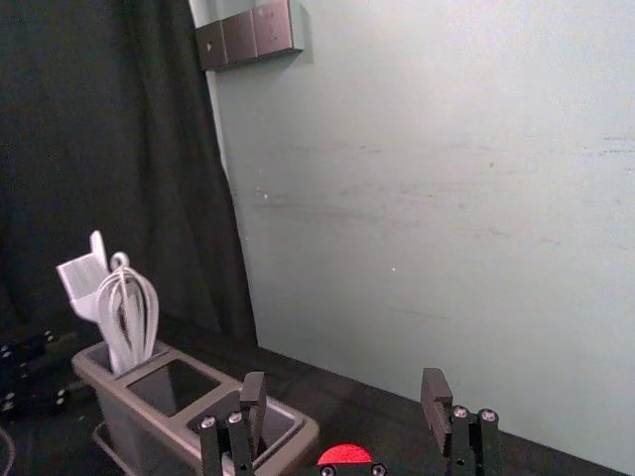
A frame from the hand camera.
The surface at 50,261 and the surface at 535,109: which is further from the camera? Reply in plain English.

When the surface at 50,261 and the surface at 535,109 are compared by camera distance, the farther is the surface at 50,261.

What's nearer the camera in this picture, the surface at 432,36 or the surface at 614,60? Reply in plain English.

In the depth comparison of the surface at 432,36 and the surface at 614,60, the closer one is the surface at 614,60.

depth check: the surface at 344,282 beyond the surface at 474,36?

yep

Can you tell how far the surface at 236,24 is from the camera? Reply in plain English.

The surface at 236,24 appears at a camera distance of 769 mm.

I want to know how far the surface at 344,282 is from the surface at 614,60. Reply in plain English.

Taking depth into account, the surface at 344,282 and the surface at 614,60 are 588 mm apart.

